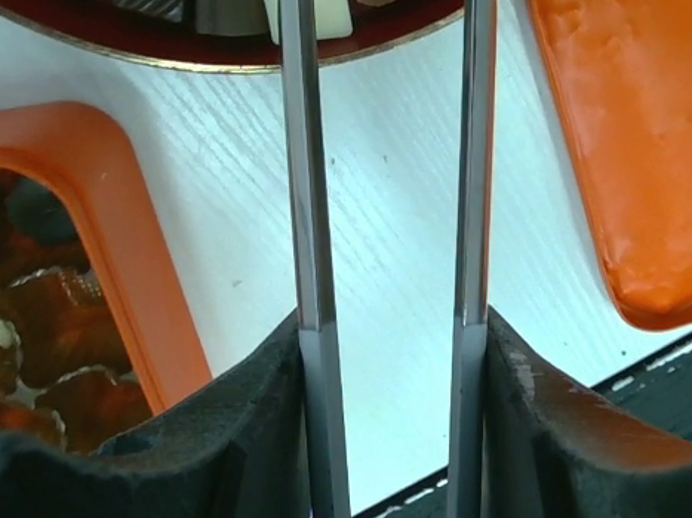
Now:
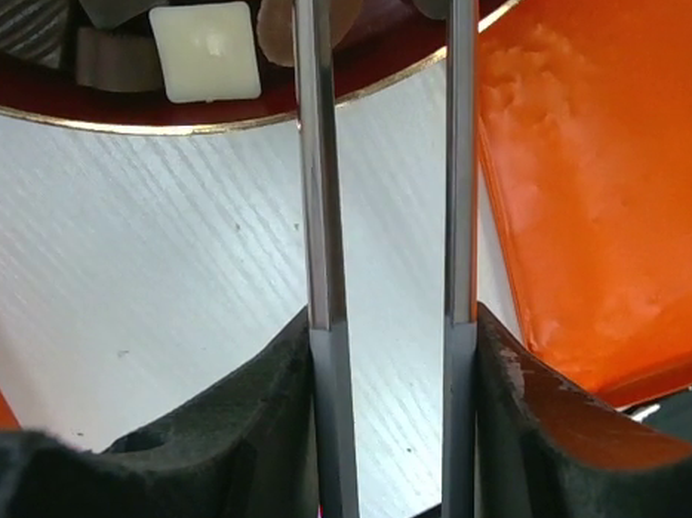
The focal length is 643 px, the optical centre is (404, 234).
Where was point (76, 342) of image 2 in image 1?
[198, 273]
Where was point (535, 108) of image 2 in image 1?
[600, 33]
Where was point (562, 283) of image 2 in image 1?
[633, 201]
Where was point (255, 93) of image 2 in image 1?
[348, 32]
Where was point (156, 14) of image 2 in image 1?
out of view
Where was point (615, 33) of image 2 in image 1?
out of view
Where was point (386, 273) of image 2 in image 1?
hidden
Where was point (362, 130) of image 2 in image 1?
[440, 65]
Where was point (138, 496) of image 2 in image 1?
on the gripper
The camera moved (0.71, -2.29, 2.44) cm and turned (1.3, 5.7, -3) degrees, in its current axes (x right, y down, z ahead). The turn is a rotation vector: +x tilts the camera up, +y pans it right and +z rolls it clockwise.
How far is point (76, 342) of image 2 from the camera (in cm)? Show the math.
Same point in image 1: (198, 273)
Lens distortion: small
With the camera's turn undone = (198, 273) rotated by (-1.3, -5.7, 3) degrees = (122, 276)
Parallax in y = 276 − 342 = -66 px
Pixels from centre = 276 − 234 = 42 px
Depth = (focal length × move down − pixels from centre × move ahead) / parallax = (643 × (-2.29) − 42 × 2.44) / (-66) = (-1472.47 − 102.48) / (-66) = -1574.95 / (-66) = 23.9 cm
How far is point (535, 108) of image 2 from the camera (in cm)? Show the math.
Same point in image 1: (600, 33)
Lens distortion: small
With the camera's turn undone = (600, 33) rotated by (-1.3, -5.7, 3) degrees = (540, 62)
Parallax in y = 62 − 108 = -46 px
Pixels from centre = 62 − 234 = -172 px
Depth = (focal length × move down − pixels from centre × move ahead) / parallax = (643 × (-2.29) − (-172) × 2.44) / (-46) = (-1472.47 − (-419.68)) / (-46) = -1052.79 / (-46) = 22.9 cm
